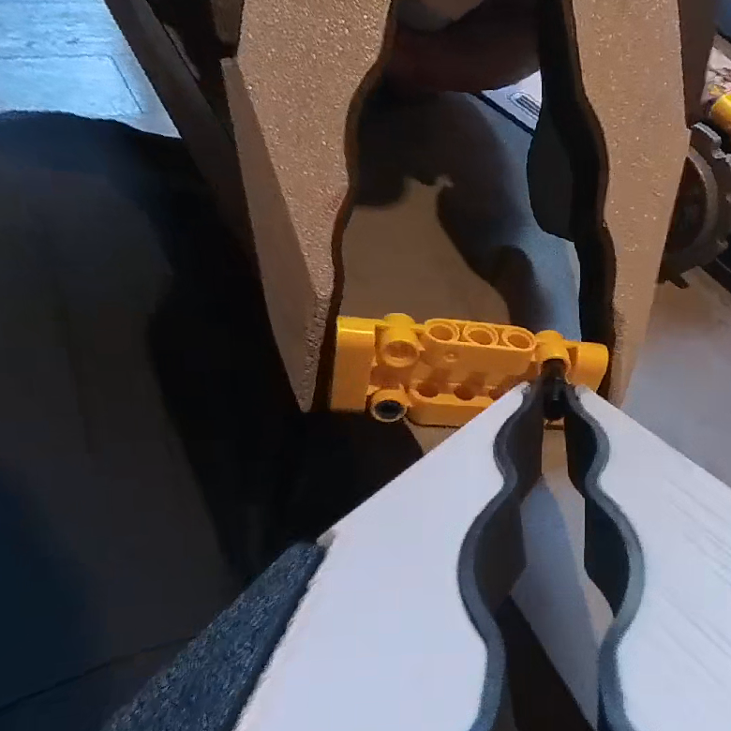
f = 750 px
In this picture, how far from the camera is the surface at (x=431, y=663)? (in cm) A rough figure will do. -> Estimated at 8 cm.
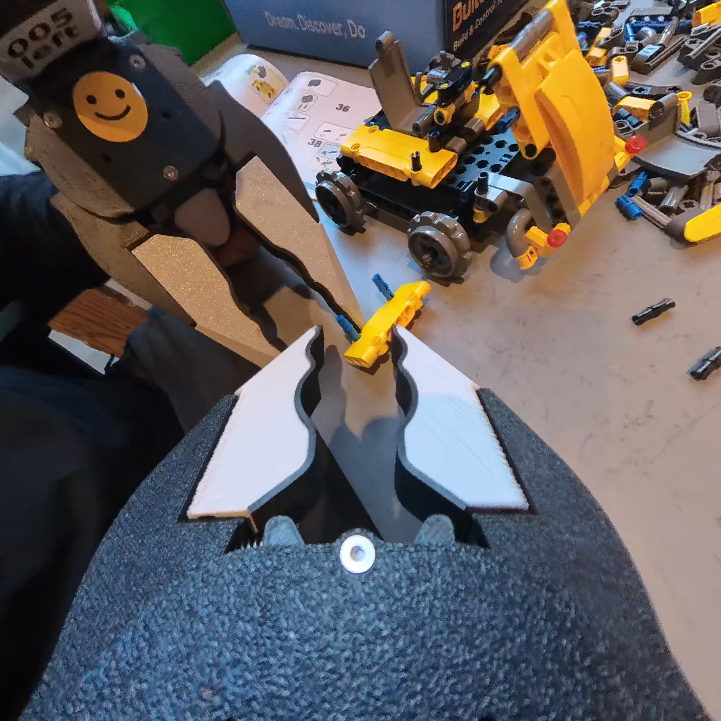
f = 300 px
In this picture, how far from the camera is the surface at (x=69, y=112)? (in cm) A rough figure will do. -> Estimated at 12 cm.
